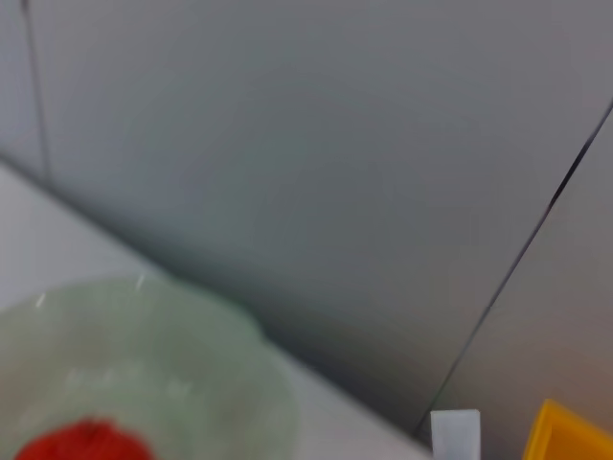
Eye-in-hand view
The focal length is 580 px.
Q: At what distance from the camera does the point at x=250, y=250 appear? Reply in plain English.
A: The distance between the lens and the point at x=250, y=250 is 44.8 cm.
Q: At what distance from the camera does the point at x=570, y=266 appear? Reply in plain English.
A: The distance between the lens and the point at x=570, y=266 is 34.8 cm.
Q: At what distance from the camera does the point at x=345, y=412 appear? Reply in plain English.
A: The distance between the lens and the point at x=345, y=412 is 45.2 cm.
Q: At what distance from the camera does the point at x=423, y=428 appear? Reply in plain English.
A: The distance between the lens and the point at x=423, y=428 is 48.9 cm.
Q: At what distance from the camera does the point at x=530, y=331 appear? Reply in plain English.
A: The distance between the lens and the point at x=530, y=331 is 38.7 cm.
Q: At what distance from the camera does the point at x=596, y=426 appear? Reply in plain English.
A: The distance between the lens and the point at x=596, y=426 is 39.9 cm.
